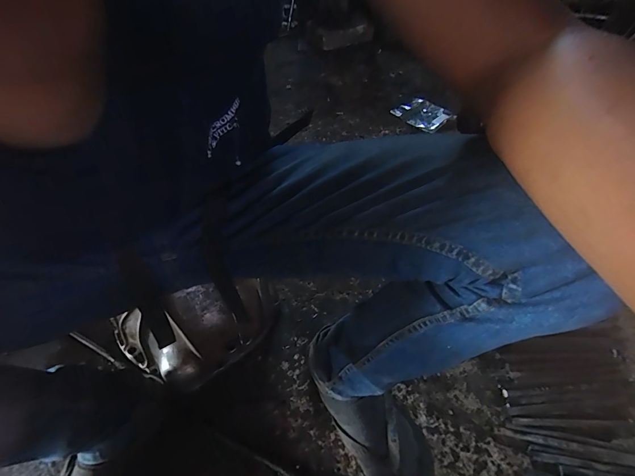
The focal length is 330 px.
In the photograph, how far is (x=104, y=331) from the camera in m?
0.632

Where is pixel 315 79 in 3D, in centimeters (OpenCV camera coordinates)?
(-0.9, -69.0, 145.0)

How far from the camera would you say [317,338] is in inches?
20.89

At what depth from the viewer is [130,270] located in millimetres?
363

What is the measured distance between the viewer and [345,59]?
146.0 centimetres

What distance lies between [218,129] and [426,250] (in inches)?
7.68

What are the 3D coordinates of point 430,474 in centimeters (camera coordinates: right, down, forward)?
(16.6, 34.9, 49.0)

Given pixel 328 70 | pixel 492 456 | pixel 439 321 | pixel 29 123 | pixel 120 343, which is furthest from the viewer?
pixel 328 70

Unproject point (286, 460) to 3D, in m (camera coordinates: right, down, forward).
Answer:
(-0.047, 0.337, 0.504)

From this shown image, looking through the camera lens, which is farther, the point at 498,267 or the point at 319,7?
the point at 319,7

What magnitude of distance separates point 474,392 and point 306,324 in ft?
1.048

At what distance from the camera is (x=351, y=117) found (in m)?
1.230

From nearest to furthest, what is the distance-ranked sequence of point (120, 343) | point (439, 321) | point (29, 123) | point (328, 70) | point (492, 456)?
point (29, 123), point (439, 321), point (492, 456), point (120, 343), point (328, 70)

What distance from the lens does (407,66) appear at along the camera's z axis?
1.510 metres

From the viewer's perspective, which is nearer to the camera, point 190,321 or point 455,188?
point 455,188

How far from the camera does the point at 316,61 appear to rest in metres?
1.500

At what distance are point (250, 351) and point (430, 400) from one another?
0.329 meters

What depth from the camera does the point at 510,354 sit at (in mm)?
556

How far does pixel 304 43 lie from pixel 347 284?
4.312ft

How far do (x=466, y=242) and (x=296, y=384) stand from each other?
45.6 centimetres

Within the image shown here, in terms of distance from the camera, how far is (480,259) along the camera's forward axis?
22.3cm

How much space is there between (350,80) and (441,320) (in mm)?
1336
